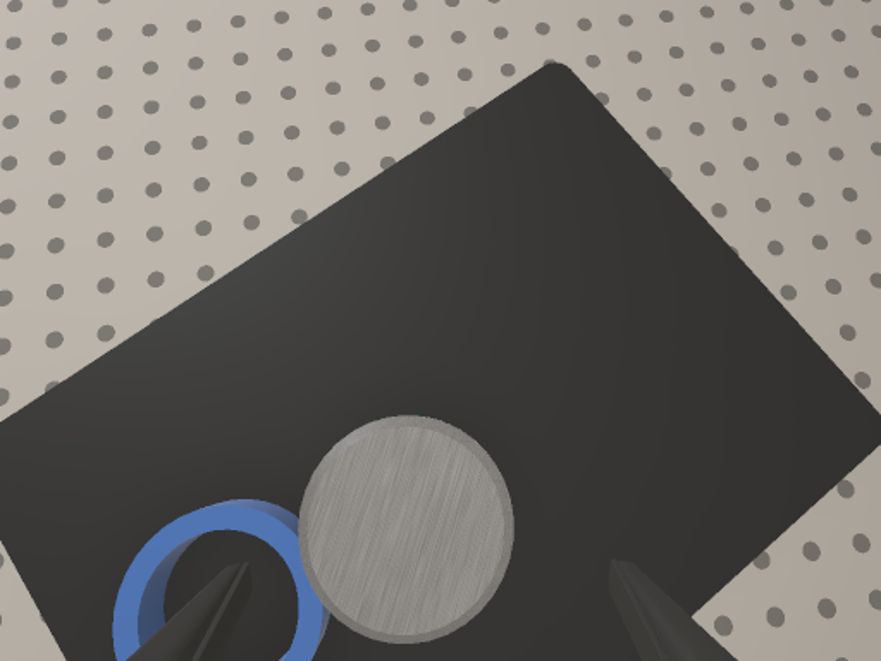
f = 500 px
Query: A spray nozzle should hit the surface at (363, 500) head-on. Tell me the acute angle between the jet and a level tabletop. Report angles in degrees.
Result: 90
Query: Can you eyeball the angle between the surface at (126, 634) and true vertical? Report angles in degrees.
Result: 90
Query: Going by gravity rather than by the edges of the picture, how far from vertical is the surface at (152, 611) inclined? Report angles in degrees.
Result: 0
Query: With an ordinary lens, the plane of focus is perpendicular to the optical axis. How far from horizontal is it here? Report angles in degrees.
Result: 12
